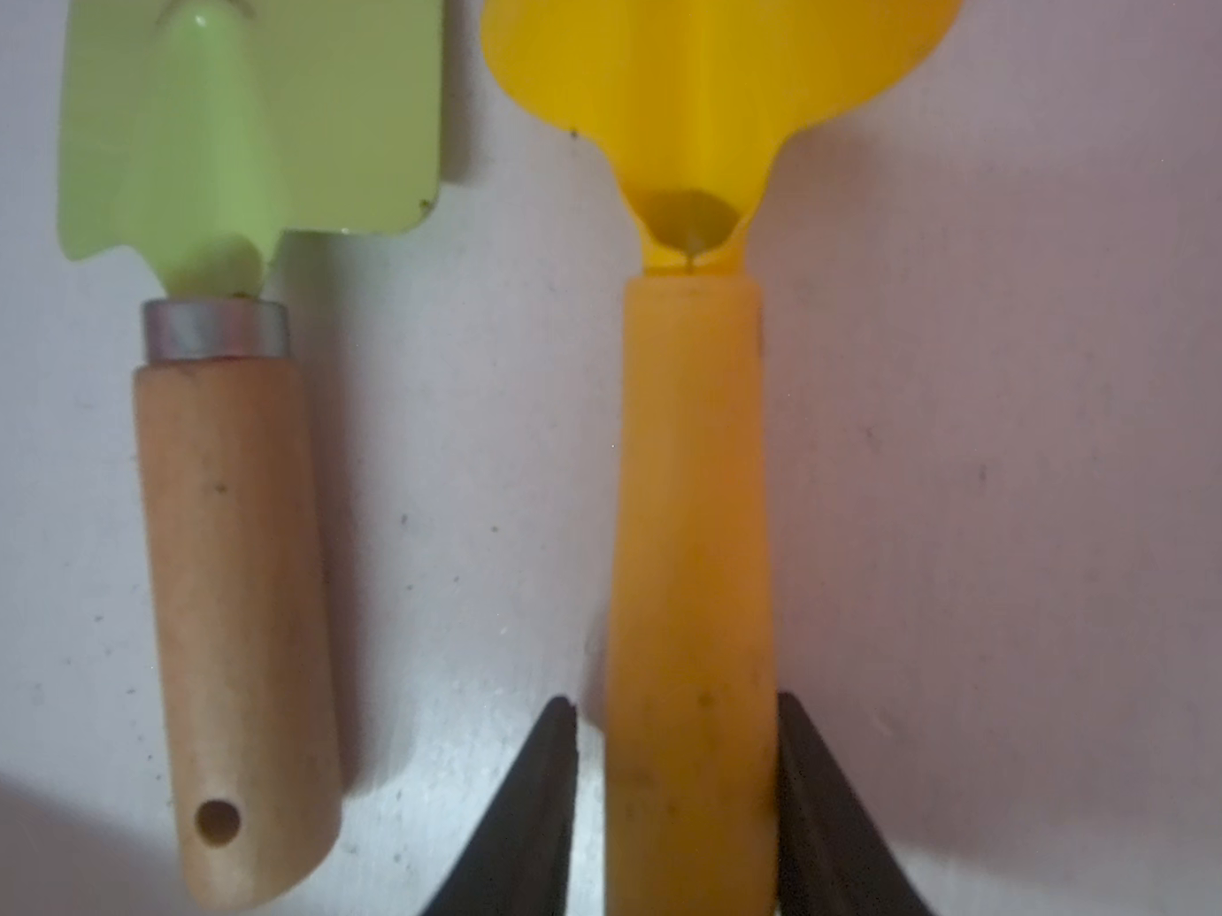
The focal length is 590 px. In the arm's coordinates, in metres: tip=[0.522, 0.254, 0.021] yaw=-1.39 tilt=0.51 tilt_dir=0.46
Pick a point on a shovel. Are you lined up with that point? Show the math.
Shovel: at (249, 107)
Going straight down, the gripper lands at: (670, 731)
Error right in the image: about -0.065 m
Error up in the image: about 0.091 m
Image right, in the arm's axes = (cos(yaw), sin(yaw)) = (cos(-1.39), sin(-1.39)) = (0.180, -0.984)
Image up, in the arm's axes = (-sin(yaw), cos(yaw)) = (0.984, 0.180)
Move = error right * image right + error up * image up = -0.065 * (0.180, -0.984) + 0.091 * (0.984, 0.180) = (0.078, 0.080) m
New position = tip + move = (0.522, 0.254) + (0.078, 0.080) = (0.600, 0.334) m
Length of the move = sqrt(0.078^2 + 0.080^2) = 0.112 m
Lined up (within 0.02 m)? 0.112 >= 0.02, so no
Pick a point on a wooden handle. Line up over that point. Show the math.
Wooden handle: at (220, 412)
Going straight down, the gripper lands at: (670, 731)
Error right in the image: about -0.066 m
Error up in the image: about 0.047 m
Image right, in the arm's axes = (cos(yaw), sin(yaw)) = (cos(-1.39), sin(-1.39)) = (0.180, -0.984)
Image up, in the arm's axes = (-sin(yaw), cos(yaw)) = (0.984, 0.180)
Move = error right * image right + error up * image up = -0.066 * (0.180, -0.984) + 0.047 * (0.984, 0.180) = (0.034, 0.073) m
New position = tip + move = (0.522, 0.254) + (0.034, 0.073) = (0.556, 0.327) m
Length of the move = sqrt(0.034^2 + 0.073^2) = 0.081 m
Lined up already (within 0.02 m)? 0.081 >= 0.02, so no
